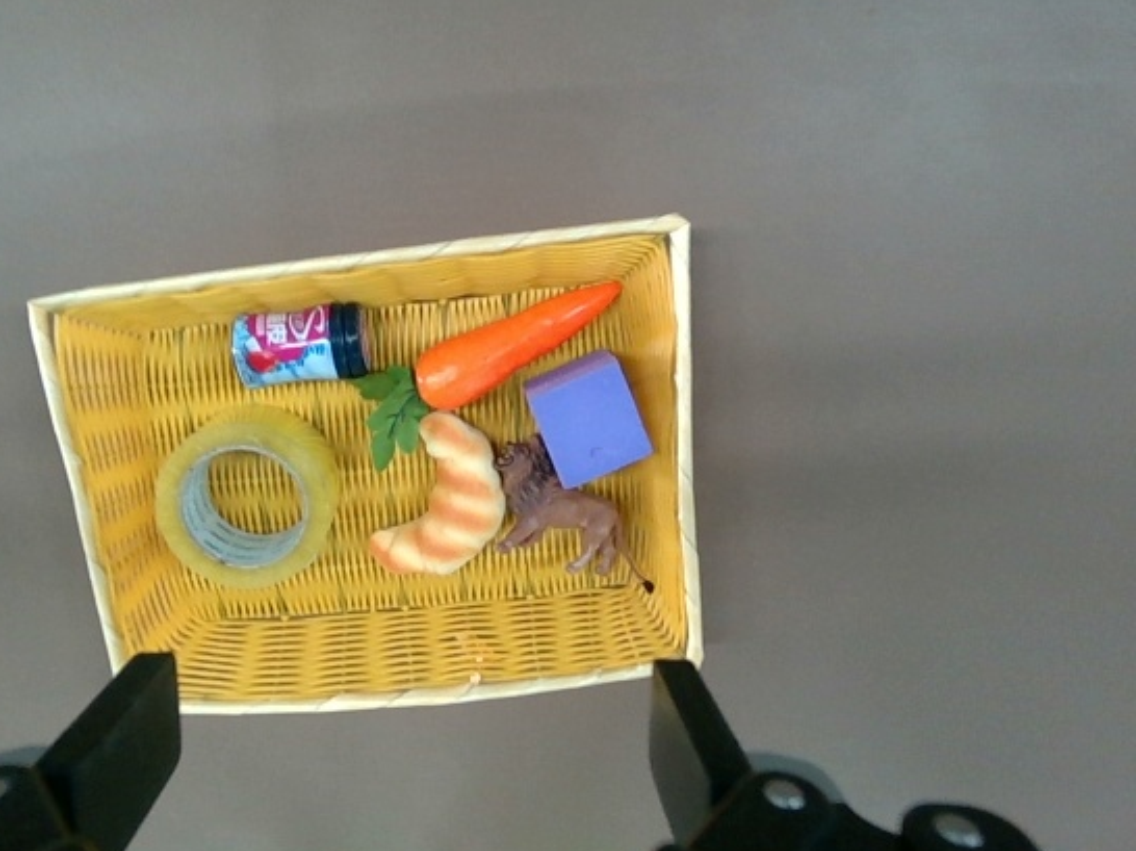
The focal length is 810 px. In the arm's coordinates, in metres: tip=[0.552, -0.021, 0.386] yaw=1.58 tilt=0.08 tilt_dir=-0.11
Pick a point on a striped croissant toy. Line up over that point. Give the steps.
Striped croissant toy: at (440, 500)
Spot straight below the gripper: (456, 375)
Offset right in the picture: about -0.014 m
Offset up in the picture: about -0.088 m
Picture right, in the arm's axes = (cos(yaw), sin(yaw)) = (cos(1.58), sin(1.58)) = (-0.009, 1.000)
Picture up, in the arm's axes = (-sin(yaw), cos(yaw)) = (-1.000, -0.009)
Move = offset right * picture right + offset up * picture up = -0.014 * (-0.009, 1.000) + (-0.088) * (-1.000, -0.009) = (0.088, -0.013) m
New position = tip + move = (0.552, -0.021) + (0.088, -0.013) = (0.640, -0.034) m
Length of the move = sqrt(0.088^2 + (-0.013)^2) = 0.089 m
Lined up before the move (within 0.02 m)? 0.089 >= 0.02, so no
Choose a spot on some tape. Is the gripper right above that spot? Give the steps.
Tape: at (246, 496)
Spot straight below the gripper: (456, 375)
Offset right in the picture: about -0.151 m
Offset up in the picture: about -0.093 m
Picture right, in the arm's axes = (cos(yaw), sin(yaw)) = (cos(1.58), sin(1.58)) = (-0.009, 1.000)
Picture up, in the arm's axes = (-sin(yaw), cos(yaw)) = (-1.000, -0.009)
Move = offset right * picture right + offset up * picture up = -0.151 * (-0.009, 1.000) + (-0.093) * (-1.000, -0.009) = (0.094, -0.150) m
New position = tip + move = (0.552, -0.021) + (0.094, -0.150) = (0.646, -0.171) m
Length of the move = sqrt(0.094^2 + (-0.150)^2) = 0.177 m
Lined up (within 0.02 m)? 0.177 >= 0.02, so no
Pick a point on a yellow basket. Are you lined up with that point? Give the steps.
Yellow basket: at (367, 267)
Spot straight below the gripper: (456, 375)
Offset right in the picture: about -0.050 m
Offset up in the picture: about 0.067 m
Picture right, in the arm's axes = (cos(yaw), sin(yaw)) = (cos(1.58), sin(1.58)) = (-0.009, 1.000)
Picture up, in the arm's axes = (-sin(yaw), cos(yaw)) = (-1.000, -0.009)
Move = offset right * picture right + offset up * picture up = -0.050 * (-0.009, 1.000) + 0.067 * (-1.000, -0.009) = (-0.067, -0.051) m
New position = tip + move = (0.552, -0.021) + (-0.067, -0.051) = (0.485, -0.072) m
Length of the move = sqrt((-0.067)^2 + (-0.051)^2) = 0.084 m
Lined up (within 0.02 m)? 0.084 >= 0.02, so no
